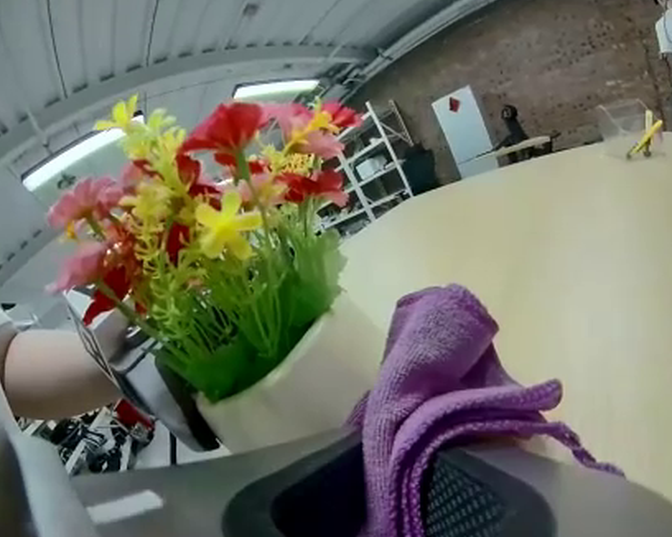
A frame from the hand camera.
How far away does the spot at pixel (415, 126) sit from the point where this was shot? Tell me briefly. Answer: Around 12.6 feet.
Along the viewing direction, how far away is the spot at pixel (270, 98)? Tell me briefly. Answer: Maybe 12.7 feet.
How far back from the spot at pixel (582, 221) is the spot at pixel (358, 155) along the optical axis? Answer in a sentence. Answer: The spot at pixel (358, 155) is 13.2 feet farther back.
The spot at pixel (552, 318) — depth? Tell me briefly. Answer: Somewhere near 0.4 feet.
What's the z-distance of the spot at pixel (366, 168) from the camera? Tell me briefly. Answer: Roughly 14.1 feet from the viewpoint.
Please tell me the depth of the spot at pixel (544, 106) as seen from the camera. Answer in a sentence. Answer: I'd estimate 7.5 feet.
